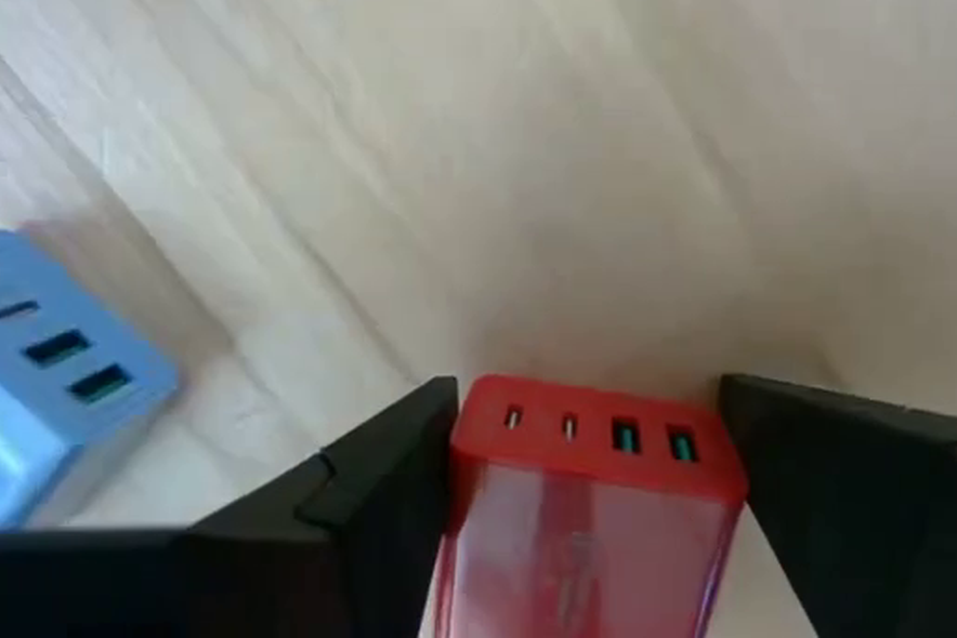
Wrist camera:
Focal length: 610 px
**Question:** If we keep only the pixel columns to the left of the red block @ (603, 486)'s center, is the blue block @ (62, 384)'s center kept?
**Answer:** yes

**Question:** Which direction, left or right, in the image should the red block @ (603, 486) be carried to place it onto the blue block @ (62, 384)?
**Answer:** left

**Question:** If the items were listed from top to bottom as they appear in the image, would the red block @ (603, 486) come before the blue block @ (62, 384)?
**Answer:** no

